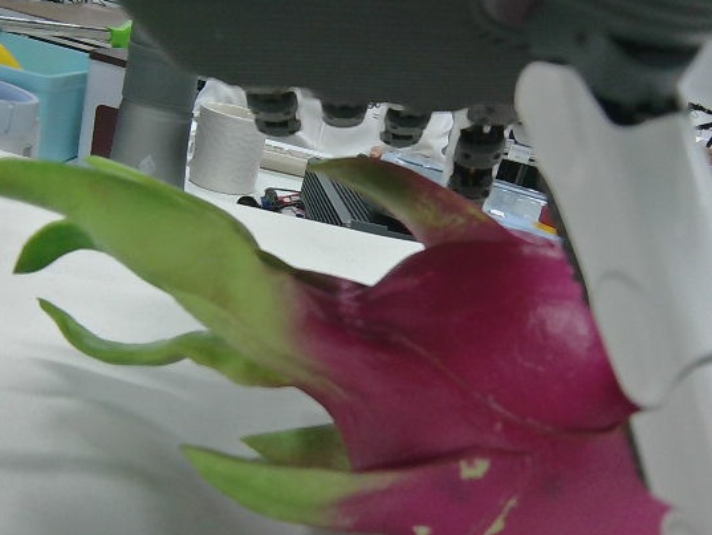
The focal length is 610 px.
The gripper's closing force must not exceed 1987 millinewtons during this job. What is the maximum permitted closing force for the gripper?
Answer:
1987 millinewtons
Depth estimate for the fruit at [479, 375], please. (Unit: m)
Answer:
0.11
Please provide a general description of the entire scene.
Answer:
A pink dragon fruit with green scales occupies the foreground above a white surface, with parts of a grey and white gripper at the top and right. Behind it, the surface holds a white textured cylinder, a grey cylinder and a black ridged box. A light blue bin and assorted clutter appear farther back.
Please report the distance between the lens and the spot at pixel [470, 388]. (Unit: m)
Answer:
0.11
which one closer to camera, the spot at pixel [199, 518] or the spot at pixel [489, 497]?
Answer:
spot at pixel [489, 497]
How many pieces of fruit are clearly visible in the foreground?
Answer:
One
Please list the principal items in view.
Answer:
A dragon fruit, a white textured cylinder, a grey cylinder, a black ridged box, a light blue bin and parts of a gripper are in view.
